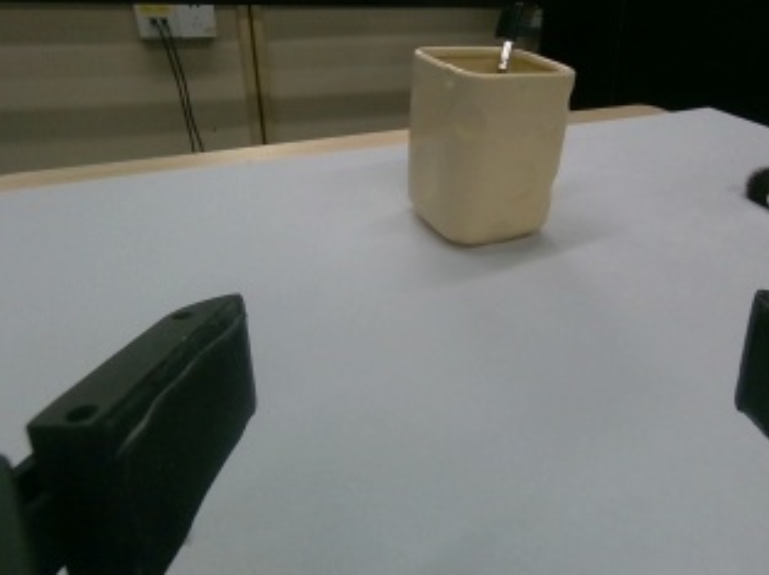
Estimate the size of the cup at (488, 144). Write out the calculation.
True size ≈ 13.4 cm
Edges: (481, 243), (495, 49)
Apparent size = sqrt((495 - 481)^2 + (243 - 49)^2) = 195 px
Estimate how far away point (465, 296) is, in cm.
30.2
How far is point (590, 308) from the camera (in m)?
0.30
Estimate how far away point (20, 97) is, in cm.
115.4
